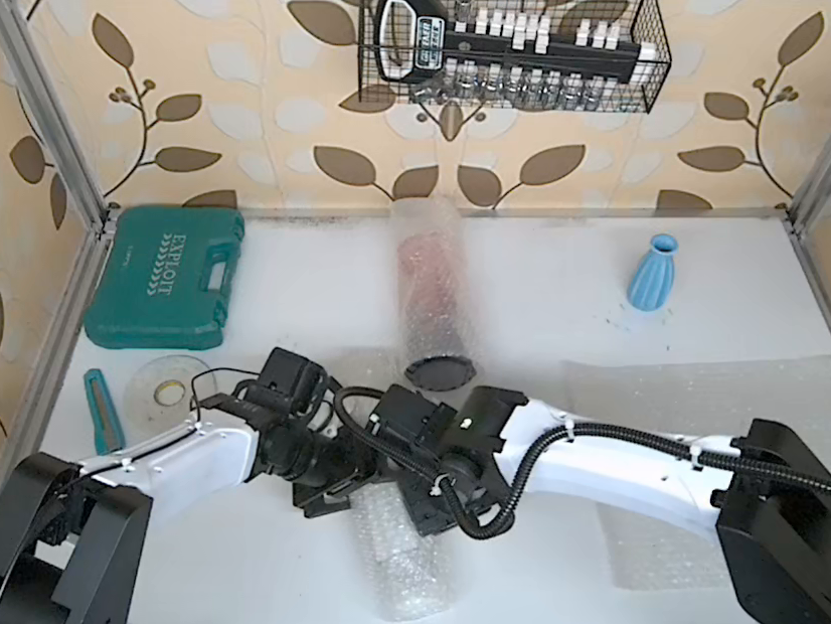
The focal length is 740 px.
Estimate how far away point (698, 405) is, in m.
0.999
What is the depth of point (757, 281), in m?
1.134
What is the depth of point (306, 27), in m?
1.008
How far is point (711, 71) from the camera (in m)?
1.054
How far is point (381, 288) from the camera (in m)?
1.111
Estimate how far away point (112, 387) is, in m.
1.021
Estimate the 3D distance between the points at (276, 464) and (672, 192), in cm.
84.5
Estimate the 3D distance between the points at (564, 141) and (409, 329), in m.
0.414
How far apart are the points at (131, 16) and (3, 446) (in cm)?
61.2
